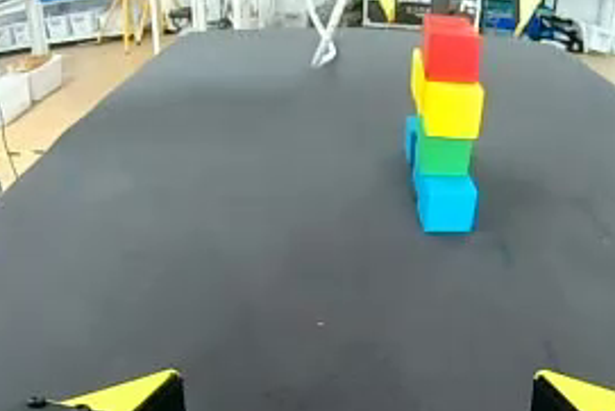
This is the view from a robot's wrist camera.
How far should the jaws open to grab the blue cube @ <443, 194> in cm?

Roughly 3.5 centimeters.

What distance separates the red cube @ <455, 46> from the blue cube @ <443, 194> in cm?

Best guess: 8.8 centimeters.

